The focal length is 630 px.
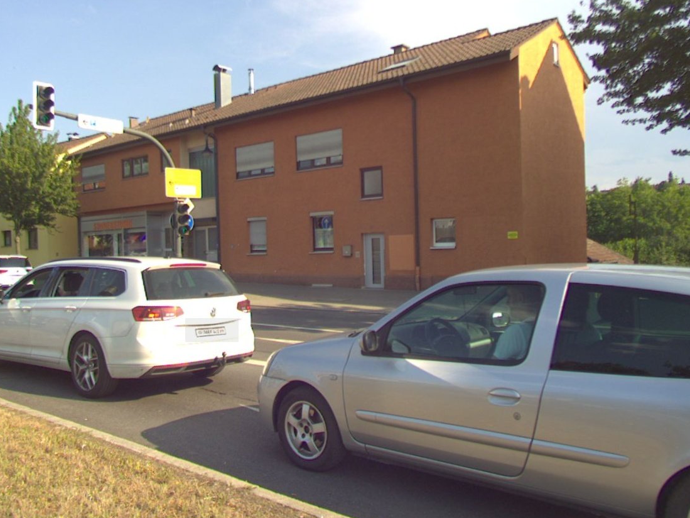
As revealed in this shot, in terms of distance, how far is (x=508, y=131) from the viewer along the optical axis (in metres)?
19.3

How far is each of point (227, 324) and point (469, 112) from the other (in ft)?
49.9

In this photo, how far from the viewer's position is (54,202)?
29.4m

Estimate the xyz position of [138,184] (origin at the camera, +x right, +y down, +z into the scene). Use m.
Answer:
(-10.31, -3.61, 30.39)

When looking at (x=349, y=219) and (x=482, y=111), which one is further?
(x=349, y=219)

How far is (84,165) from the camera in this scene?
3342 cm

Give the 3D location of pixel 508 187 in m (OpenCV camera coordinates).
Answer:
(4.86, -2.10, 19.36)

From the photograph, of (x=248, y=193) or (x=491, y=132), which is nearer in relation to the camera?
(x=491, y=132)

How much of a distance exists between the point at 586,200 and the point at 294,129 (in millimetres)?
11097

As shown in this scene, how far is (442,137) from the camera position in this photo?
811 inches

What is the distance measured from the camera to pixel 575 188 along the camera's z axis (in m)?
22.7

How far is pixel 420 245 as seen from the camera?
21.2m

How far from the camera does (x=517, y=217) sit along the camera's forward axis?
63.2ft

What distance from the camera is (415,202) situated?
21202 mm

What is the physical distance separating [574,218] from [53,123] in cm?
1755

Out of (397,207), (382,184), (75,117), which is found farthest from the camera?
(382,184)

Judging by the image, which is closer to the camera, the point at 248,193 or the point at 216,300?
the point at 216,300

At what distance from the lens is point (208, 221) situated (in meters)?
27.4

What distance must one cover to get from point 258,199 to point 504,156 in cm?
1049

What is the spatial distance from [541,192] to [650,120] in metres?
6.79

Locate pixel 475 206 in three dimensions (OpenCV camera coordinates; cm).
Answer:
(402, -158, 1996)

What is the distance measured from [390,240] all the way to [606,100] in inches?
386

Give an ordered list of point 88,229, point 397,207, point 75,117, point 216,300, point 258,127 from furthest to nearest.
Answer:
point 88,229, point 258,127, point 397,207, point 75,117, point 216,300
